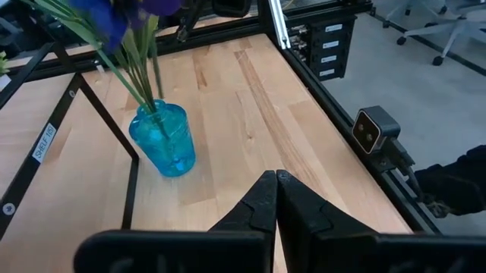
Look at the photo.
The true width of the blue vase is 65mm.
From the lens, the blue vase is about 285mm away.
